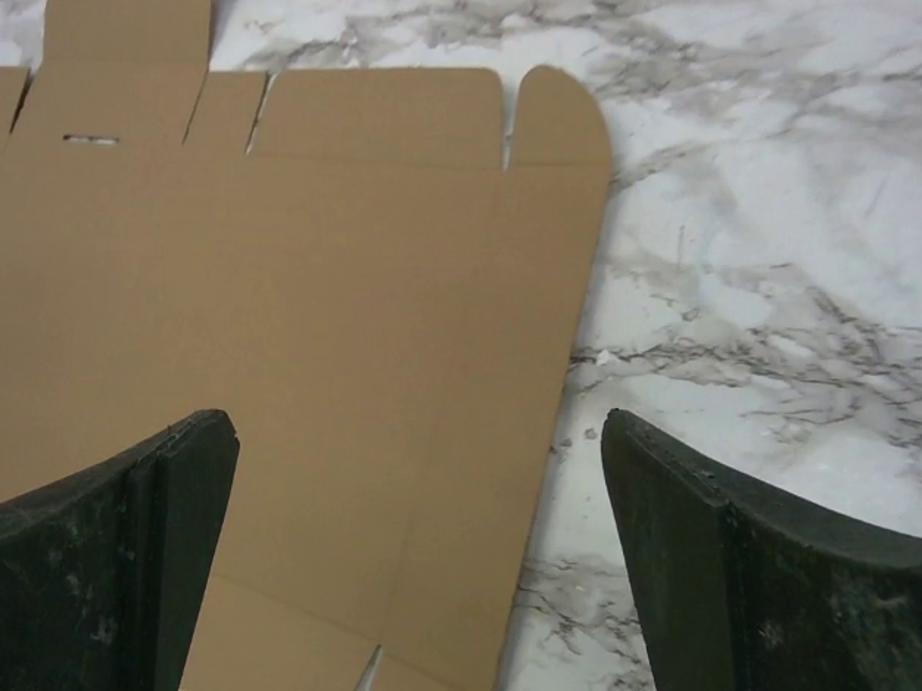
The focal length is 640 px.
Measured against the claw, the cardboard seen at (276,255) lies left.
The cardboard seen at (276,255) lies ahead of the gripper tips, along the gripper axis, by 210 mm.
